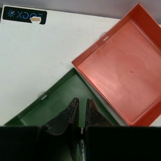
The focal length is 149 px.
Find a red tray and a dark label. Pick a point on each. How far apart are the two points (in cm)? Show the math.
Red tray: at (137, 80), depth: about 35.0 cm
Dark label: at (24, 15), depth: about 36.6 cm
Difference across the image: about 32.0 cm
Depth difference = 36.6 - 35.0 = 1.6 cm
Total distance = sqrt(difference across the image^2 + depth difference^2) = sqrt(32.0^2 + 1.6^2) = 32.0 cm
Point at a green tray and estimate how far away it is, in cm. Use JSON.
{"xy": [54, 103], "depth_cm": 35.4}
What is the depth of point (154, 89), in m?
0.347
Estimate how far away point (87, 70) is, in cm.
35.3
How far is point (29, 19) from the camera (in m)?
0.365
